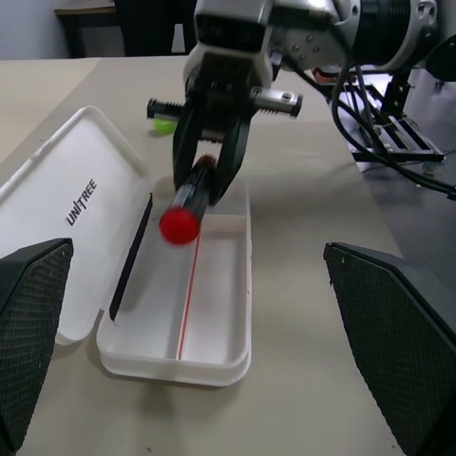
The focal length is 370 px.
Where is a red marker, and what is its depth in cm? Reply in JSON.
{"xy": [181, 218], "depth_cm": 19.9}
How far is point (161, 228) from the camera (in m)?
0.20
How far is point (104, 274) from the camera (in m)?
0.27
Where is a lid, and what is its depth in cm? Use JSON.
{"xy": [81, 189], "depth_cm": 28.1}
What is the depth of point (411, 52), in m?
0.28
